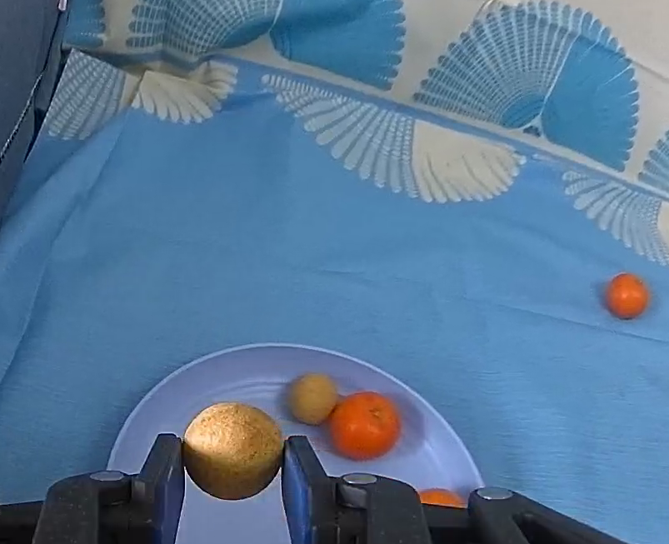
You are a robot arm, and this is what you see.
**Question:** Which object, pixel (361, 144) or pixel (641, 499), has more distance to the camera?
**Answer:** pixel (361, 144)

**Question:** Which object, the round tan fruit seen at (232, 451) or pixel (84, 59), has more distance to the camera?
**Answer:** pixel (84, 59)

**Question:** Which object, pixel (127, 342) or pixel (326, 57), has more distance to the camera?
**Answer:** pixel (326, 57)

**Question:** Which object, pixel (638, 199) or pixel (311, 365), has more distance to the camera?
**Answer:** pixel (638, 199)

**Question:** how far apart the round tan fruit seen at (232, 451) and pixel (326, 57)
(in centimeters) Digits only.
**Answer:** 50

